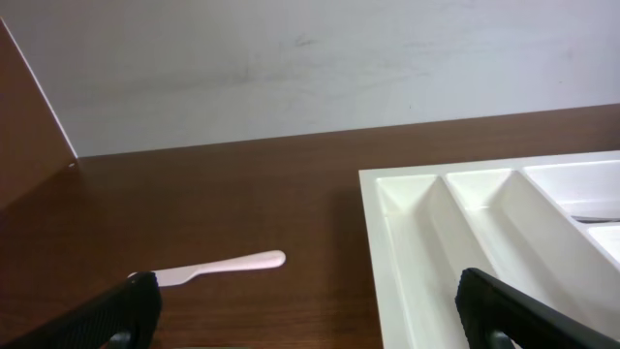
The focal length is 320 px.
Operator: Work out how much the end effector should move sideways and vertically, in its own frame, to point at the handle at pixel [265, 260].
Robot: left by 4.8 centimeters, then down by 15.4 centimeters
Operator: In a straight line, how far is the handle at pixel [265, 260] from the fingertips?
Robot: 24.7 centimeters
